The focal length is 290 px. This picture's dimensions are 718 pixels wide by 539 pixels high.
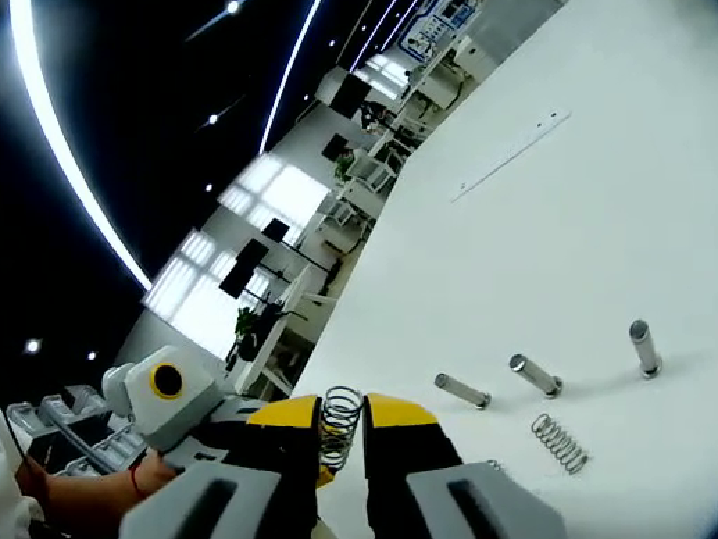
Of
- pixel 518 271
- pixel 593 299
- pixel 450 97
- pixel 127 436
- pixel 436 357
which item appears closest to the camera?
pixel 593 299

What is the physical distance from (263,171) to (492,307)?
18.800ft

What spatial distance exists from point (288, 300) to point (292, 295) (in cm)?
6.1

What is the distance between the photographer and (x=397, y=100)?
5286 mm

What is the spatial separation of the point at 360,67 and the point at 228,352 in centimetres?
616.6

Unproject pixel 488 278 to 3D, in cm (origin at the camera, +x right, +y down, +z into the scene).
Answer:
(15.5, 1.2, 32.9)

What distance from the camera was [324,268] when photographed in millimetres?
5138

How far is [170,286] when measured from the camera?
4.01 metres

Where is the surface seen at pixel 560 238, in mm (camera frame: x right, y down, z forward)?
(206, -30, 246)

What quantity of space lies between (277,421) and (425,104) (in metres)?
6.84

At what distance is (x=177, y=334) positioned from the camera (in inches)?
150.49

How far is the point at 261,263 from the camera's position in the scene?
473.4cm

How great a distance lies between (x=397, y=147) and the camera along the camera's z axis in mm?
3653

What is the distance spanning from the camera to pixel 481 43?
922 mm

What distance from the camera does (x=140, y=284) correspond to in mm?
3436

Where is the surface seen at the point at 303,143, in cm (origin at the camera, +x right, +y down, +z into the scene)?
(-116.2, -267.3, 575.1)

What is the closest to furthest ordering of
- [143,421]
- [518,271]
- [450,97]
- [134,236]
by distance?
1. [143,421]
2. [518,271]
3. [134,236]
4. [450,97]

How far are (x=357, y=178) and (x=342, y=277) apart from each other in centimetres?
153.9

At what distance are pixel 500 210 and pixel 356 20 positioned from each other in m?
6.35

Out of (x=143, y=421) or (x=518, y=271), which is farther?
(x=518, y=271)

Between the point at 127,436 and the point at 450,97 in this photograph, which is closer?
the point at 127,436

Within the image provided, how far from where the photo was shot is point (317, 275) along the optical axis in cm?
506.4

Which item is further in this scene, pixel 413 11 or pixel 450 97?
pixel 413 11
